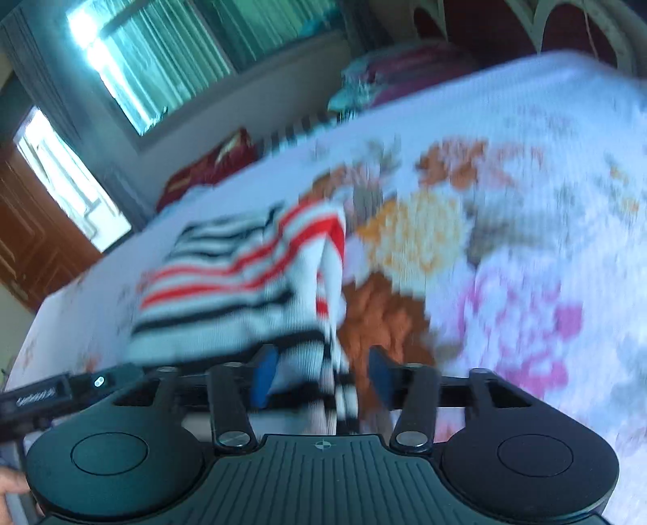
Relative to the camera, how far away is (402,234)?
0.271 m

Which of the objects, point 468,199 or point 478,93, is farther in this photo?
point 478,93

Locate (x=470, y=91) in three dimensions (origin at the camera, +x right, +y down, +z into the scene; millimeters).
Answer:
(244, -315, 383)

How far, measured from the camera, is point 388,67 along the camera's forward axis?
0.786 m

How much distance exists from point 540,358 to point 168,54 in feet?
8.660

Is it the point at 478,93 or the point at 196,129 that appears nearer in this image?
the point at 478,93

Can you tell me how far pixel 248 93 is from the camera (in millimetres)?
1515

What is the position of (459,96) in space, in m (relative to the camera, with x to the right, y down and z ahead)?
(0.222, -0.302, 0.388)

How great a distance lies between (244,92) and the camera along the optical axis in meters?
1.507

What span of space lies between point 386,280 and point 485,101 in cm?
35.7

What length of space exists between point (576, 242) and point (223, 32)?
2.322 m

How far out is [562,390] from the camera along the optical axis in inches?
5.03

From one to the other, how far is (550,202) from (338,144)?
1.108 ft

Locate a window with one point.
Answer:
(162,61)

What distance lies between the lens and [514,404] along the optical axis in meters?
0.066

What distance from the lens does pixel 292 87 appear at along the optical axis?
59.85 inches

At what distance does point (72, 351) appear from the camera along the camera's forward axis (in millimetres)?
442

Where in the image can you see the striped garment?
(251, 275)

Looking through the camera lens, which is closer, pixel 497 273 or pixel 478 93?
pixel 497 273
